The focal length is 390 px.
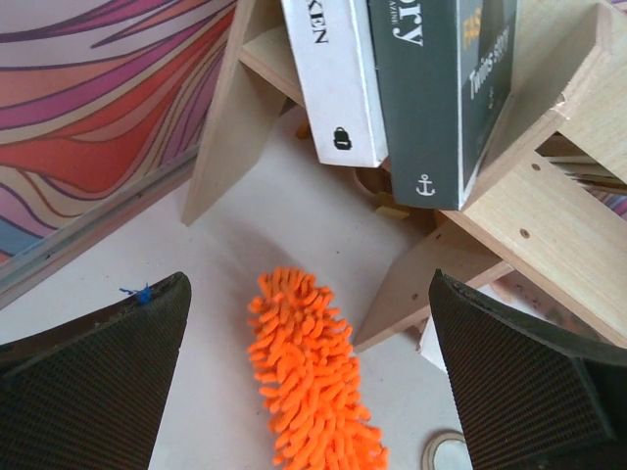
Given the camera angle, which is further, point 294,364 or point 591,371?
point 294,364

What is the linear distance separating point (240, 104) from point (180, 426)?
0.295m

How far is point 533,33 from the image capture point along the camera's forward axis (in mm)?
291

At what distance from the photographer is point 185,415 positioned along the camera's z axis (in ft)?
1.172

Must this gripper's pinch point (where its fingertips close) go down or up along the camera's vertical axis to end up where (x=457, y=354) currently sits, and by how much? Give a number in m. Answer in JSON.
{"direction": "down", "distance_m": 0.020}

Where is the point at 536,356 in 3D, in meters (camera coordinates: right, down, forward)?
(0.046, 0.025, 0.078)

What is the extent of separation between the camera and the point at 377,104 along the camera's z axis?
0.203 metres

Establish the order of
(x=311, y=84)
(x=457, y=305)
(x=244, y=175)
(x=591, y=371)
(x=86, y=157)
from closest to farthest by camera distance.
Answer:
(x=591, y=371) < (x=457, y=305) < (x=311, y=84) < (x=86, y=157) < (x=244, y=175)

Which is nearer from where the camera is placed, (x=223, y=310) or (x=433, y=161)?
(x=433, y=161)

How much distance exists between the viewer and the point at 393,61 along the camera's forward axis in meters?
0.185

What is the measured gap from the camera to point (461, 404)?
117mm

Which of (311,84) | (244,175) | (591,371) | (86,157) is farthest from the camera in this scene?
(244,175)

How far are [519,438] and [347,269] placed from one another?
0.433 meters

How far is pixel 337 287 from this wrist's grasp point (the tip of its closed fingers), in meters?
0.353

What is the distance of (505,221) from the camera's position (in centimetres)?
28.2

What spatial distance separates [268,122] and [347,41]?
0.285 meters

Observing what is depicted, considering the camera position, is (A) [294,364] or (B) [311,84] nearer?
(B) [311,84]

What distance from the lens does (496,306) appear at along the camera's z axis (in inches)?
4.12

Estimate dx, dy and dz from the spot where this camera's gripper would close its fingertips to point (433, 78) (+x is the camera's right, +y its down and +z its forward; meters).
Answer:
(0.059, -0.092, 0.033)

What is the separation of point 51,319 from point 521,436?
15.60 inches

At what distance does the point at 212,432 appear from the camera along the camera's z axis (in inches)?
14.12

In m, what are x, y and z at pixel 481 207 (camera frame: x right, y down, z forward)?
(0.122, -0.020, 0.278)

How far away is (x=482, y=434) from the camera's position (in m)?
0.103

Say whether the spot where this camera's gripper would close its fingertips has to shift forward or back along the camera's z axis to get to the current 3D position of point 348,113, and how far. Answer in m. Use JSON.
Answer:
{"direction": "forward", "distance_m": 0.053}

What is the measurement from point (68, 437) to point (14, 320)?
346 mm

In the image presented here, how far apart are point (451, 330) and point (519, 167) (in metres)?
0.262

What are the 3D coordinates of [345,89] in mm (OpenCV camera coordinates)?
(16, -74, 195)
